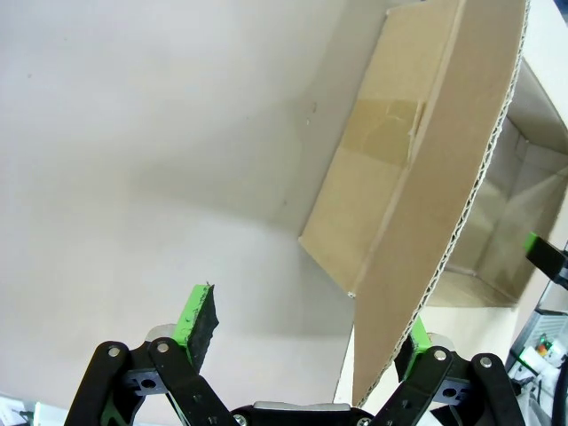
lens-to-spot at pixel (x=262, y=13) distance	227 mm.
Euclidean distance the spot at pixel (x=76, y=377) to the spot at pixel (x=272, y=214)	292 mm.
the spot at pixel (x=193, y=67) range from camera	226 mm.
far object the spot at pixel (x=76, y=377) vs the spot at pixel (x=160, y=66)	The spot at pixel (x=76, y=377).
